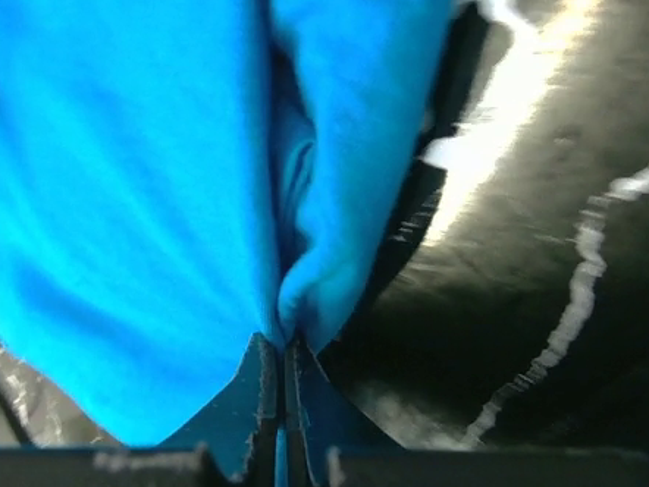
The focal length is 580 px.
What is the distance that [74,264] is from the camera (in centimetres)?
18.2

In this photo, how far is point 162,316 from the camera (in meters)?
0.163

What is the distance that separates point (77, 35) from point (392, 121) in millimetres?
101

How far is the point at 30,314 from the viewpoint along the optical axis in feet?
0.654

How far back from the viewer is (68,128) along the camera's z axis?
0.167 metres

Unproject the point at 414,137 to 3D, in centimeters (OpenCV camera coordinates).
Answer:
(1.7, -2.0, 10.9)

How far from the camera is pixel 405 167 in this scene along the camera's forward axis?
0.112m

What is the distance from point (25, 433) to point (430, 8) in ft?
1.355

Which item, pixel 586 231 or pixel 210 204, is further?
pixel 210 204

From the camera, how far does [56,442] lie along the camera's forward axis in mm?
342

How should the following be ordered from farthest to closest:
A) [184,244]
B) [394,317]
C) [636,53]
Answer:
[184,244] > [394,317] > [636,53]

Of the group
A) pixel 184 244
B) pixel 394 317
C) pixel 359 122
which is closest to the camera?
pixel 359 122

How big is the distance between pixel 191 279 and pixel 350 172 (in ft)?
0.202

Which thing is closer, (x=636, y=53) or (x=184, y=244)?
(x=636, y=53)

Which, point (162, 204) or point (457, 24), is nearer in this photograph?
point (457, 24)

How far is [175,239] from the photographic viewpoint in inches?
5.91

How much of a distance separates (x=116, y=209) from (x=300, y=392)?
0.299 ft

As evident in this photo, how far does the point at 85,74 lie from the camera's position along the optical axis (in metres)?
0.158

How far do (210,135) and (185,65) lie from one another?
0.056ft

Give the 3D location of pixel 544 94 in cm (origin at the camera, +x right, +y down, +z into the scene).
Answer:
(3.5, -2.4, 9.5)

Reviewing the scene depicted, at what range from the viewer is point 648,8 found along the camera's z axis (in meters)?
0.083

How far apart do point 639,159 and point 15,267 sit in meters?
0.199

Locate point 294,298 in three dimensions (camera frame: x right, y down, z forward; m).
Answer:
(-0.007, 0.012, 0.124)
